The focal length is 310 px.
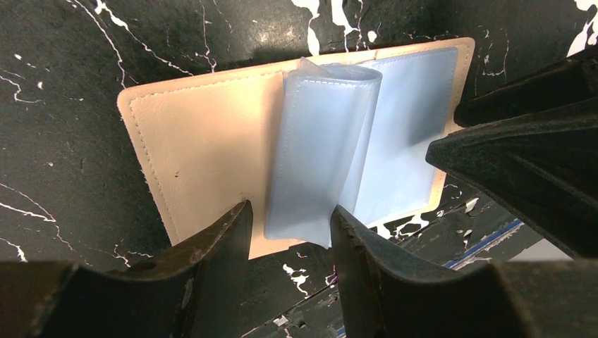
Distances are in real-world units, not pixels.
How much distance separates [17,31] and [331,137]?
0.348 ft

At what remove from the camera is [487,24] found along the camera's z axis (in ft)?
0.48

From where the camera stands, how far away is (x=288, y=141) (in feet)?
0.41

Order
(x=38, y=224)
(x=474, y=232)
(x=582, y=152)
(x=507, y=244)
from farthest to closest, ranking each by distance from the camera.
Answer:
(x=507, y=244), (x=474, y=232), (x=38, y=224), (x=582, y=152)

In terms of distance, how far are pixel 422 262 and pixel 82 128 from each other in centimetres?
12.0

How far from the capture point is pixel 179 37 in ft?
0.34

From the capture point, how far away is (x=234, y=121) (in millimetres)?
124

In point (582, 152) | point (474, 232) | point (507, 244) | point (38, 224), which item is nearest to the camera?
point (582, 152)

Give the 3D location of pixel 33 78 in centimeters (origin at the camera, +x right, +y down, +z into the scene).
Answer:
(-8.3, -3.0, 9.6)

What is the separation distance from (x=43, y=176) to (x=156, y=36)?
68 millimetres

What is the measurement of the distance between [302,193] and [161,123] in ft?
0.22

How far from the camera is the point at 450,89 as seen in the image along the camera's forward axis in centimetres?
15.4

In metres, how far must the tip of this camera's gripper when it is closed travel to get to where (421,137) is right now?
0.08

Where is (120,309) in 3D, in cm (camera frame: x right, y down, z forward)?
(-2.5, 2.0, 4.3)

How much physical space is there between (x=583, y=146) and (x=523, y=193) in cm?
2.9

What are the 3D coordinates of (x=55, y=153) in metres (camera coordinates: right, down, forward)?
(-0.087, -0.007, 0.110)

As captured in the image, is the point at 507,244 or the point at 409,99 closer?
the point at 409,99

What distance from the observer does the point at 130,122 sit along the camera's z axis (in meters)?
0.11

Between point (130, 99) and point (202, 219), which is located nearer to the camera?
point (130, 99)

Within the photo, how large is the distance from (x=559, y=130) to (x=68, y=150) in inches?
6.77

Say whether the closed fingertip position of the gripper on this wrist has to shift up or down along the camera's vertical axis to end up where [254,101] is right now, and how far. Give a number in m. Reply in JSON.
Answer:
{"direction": "up", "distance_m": 0.046}

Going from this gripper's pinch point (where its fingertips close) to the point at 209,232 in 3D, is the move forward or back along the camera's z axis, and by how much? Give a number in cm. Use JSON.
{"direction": "back", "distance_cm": 4.7}

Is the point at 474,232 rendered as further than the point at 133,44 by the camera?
Yes

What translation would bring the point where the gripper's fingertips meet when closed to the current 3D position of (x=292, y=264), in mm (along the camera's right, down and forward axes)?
(2, 40, 39)

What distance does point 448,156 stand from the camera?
0.456ft

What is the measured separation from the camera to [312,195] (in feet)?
0.46

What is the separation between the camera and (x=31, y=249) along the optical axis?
12.5 cm
